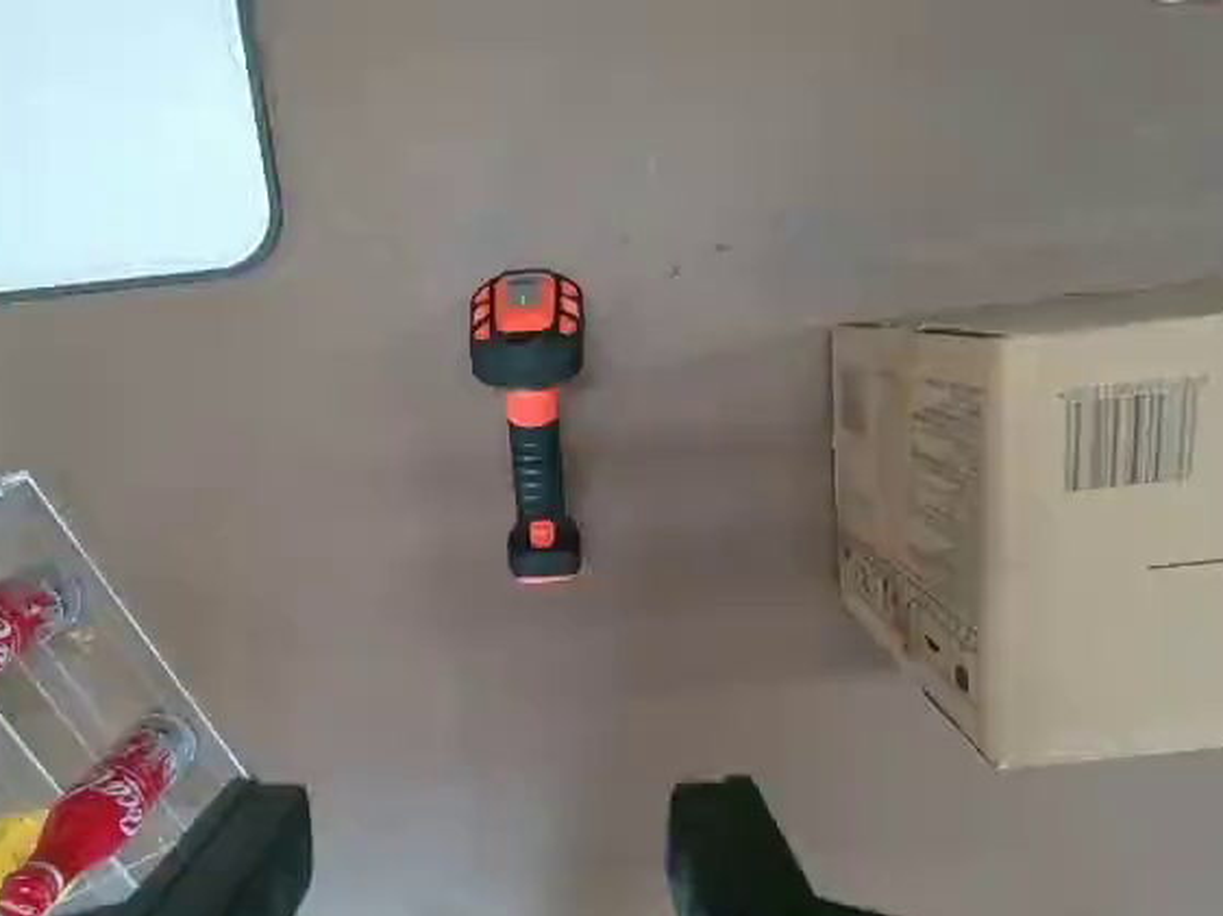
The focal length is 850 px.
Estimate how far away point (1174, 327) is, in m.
0.340
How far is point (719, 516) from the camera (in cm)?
60.4
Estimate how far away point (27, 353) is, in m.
0.583
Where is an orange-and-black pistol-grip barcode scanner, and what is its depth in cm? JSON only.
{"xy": [529, 310], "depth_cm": 50.5}
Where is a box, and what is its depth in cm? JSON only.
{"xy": [1036, 455], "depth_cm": 35.4}
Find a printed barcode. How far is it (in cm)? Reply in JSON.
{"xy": [1130, 434], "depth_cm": 35.0}
